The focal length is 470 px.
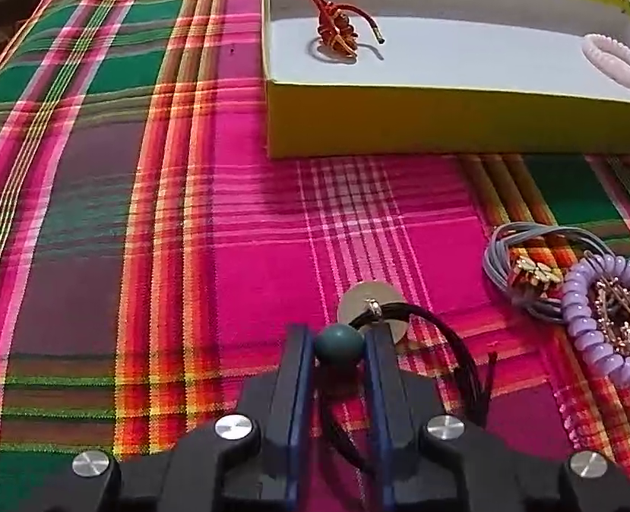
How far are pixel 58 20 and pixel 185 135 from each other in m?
0.170

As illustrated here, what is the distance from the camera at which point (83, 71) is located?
21.6 centimetres

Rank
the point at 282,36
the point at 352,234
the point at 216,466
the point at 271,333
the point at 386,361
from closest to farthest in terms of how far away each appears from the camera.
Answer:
the point at 216,466, the point at 386,361, the point at 271,333, the point at 352,234, the point at 282,36

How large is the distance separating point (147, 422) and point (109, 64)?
190mm

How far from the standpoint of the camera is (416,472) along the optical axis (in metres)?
0.070

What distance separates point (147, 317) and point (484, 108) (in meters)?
0.140

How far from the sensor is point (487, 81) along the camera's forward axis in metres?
0.217

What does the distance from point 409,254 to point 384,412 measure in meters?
0.076

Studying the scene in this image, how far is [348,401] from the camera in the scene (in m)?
0.123

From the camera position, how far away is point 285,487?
0.068 m

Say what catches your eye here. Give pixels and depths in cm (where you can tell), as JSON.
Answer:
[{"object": "silver disc", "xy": [373, 304], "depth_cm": 13.6}, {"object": "red knotted bracelet", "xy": [340, 32]}, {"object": "pink bead bracelet", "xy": [617, 61]}, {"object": "purple spiral hair tie", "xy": [624, 331]}, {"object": "black cord necklace", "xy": [452, 341]}, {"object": "yellow-green tray", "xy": [498, 128], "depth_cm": 17.1}]

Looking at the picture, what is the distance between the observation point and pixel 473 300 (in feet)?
0.467

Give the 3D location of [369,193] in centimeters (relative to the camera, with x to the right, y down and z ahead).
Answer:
(2.0, -2.3, 16.8)

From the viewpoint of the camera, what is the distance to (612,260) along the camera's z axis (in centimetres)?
13.9

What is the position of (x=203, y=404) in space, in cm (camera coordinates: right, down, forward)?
(-3.0, 4.0, 12.0)

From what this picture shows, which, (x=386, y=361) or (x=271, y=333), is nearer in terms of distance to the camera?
(x=386, y=361)

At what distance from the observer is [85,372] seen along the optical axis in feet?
0.399

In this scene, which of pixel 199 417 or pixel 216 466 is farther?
pixel 199 417
